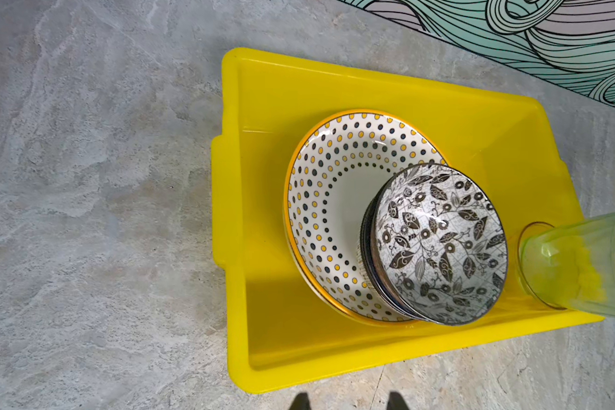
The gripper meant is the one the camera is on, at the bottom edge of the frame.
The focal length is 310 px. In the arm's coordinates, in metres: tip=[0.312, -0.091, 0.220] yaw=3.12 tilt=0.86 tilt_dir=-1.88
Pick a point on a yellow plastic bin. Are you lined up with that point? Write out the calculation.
Yellow plastic bin: pixel (510, 137)
Going straight down, the gripper lands at: (285, 377)
Offset right in the picture ≈ 0.281 m
Offset up in the picture ≈ 0.256 m
Picture right, in the arm's axes = (cos(yaw), sin(yaw)) = (cos(3.12), sin(3.12)) = (-1.000, 0.022)
Picture up, in the arm's axes = (-sin(yaw), cos(yaw)) = (-0.022, -1.000)
Move = offset right × picture right + offset up × picture up = 0.281 × (-1.000, 0.022) + 0.256 × (-0.022, -1.000) = (-0.287, -0.250) m
New position = tip + move = (0.312, -0.091) + (-0.287, -0.250) = (0.025, -0.341) m
Distance to move = √((-0.287)² + (-0.250)²) = 0.381 m
Lined up (within 0.02 m)? 0.381 ≥ 0.02, so no
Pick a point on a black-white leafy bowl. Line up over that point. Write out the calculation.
Black-white leafy bowl: pixel (433, 236)
Going straight down, the gripper lands at: (285, 377)
Offset right in the picture ≈ 0.130 m
Offset up in the picture ≈ 0.106 m
Picture right, in the arm's axes = (cos(yaw), sin(yaw)) = (cos(3.12), sin(3.12)) = (-1.000, 0.022)
Picture up, in the arm's axes = (-sin(yaw), cos(yaw)) = (-0.022, -1.000)
Move = offset right × picture right + offset up × picture up = 0.130 × (-1.000, 0.022) + 0.106 × (-0.022, -1.000) = (-0.132, -0.103) m
New position = tip + move = (0.312, -0.091) + (-0.132, -0.103) = (0.180, -0.194) m
Distance to move = √((-0.132)² + (-0.103)²) = 0.167 m
Lined up already (within 0.02 m)? 0.167 ≥ 0.02, so no
